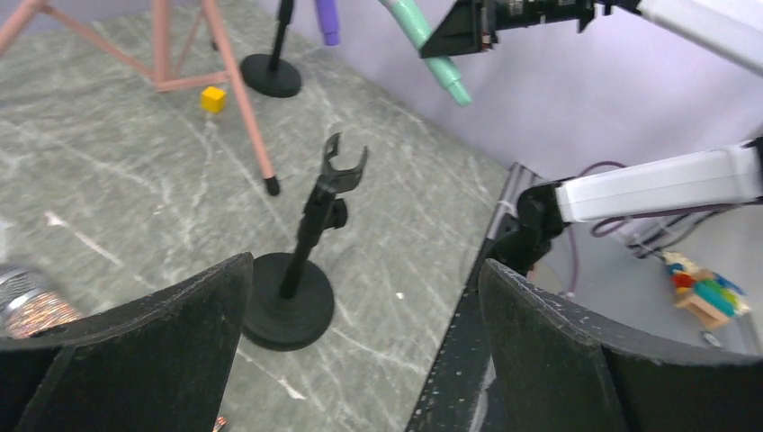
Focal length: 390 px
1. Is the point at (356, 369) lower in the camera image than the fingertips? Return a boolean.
True.
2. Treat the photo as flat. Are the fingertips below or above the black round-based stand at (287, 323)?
In the photo, the fingertips are above the black round-based stand at (287, 323).
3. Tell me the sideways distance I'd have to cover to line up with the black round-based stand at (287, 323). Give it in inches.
Looks like 3.6 in left.
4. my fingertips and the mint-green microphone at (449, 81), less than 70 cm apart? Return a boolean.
True
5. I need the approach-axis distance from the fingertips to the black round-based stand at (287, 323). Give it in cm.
Roughly 8.7 cm.
